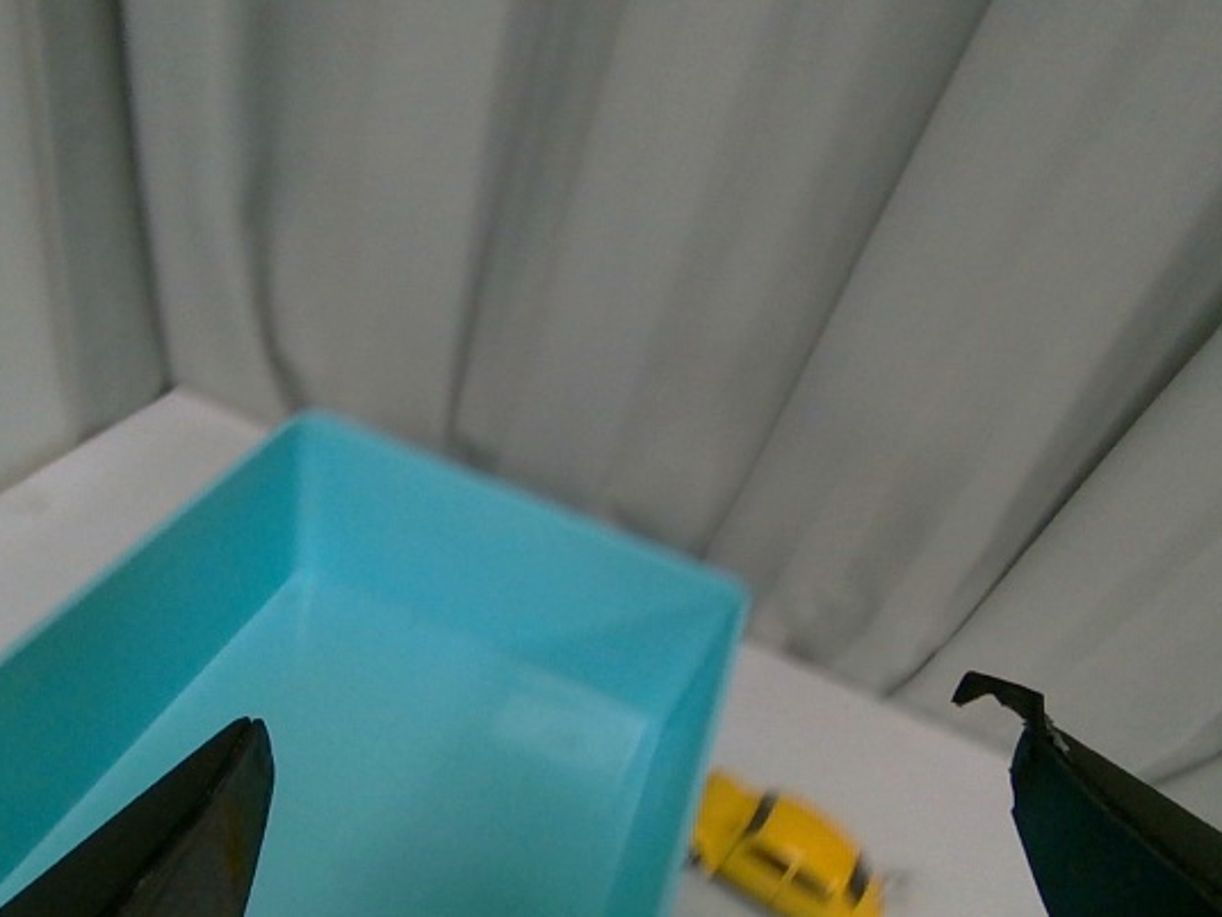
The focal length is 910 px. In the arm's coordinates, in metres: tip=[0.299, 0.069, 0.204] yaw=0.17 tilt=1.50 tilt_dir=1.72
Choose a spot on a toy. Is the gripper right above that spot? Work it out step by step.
Toy: at (789, 863)
Where the gripper would land: below the picture
Gap right in the picture ≈ 0.167 m
Gap up in the picture ≈ 0.175 m
Picture right, in the arm's axes = (cos(yaw), sin(yaw)) = (cos(0.17), sin(0.17)) = (0.986, 0.169)
Picture up, in the arm's axes = (-sin(yaw), cos(yaw)) = (-0.169, 0.986)
Move = gap right * picture right + gap up * picture up = 0.167 * (0.986, 0.169) + 0.175 * (-0.169, 0.986) = (0.135, 0.201) m
Target = tip + move = (0.299, 0.069) + (0.135, 0.201) = (0.434, 0.270) m
Length of the move = sqrt(0.135^2 + 0.201^2) = 0.242 m
Lined up (within 0.02 m)? 0.242 >= 0.02, so no
